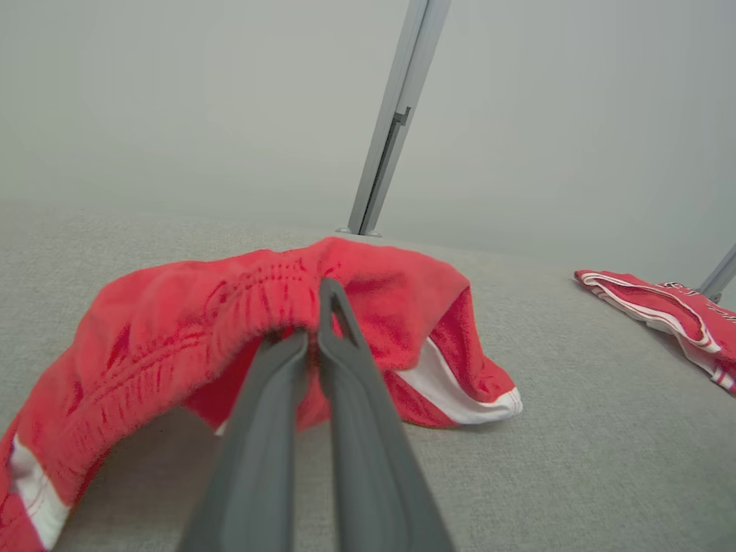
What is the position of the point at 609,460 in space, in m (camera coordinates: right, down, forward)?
(0.171, 0.131, 0.284)

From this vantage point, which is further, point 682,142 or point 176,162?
point 682,142

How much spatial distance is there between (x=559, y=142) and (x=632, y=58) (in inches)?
7.32

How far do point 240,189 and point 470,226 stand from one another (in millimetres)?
513

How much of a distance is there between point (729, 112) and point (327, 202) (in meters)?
0.88

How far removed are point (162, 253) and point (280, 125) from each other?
16.60 inches

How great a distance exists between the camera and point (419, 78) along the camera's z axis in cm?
67.6

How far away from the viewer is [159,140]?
2.034ft

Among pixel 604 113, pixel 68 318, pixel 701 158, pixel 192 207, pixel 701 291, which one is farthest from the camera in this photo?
pixel 701 291

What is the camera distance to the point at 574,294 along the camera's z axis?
0.50 m

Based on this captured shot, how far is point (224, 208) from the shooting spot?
717 mm

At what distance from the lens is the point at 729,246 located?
107.8 centimetres

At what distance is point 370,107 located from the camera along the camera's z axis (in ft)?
2.23

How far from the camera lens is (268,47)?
1.915 ft

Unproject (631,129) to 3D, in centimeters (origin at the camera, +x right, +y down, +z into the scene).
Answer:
(54.5, -30.4, 82.0)

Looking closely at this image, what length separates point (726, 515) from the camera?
278 millimetres

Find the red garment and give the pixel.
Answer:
[177,330]

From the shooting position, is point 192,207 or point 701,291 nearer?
point 192,207
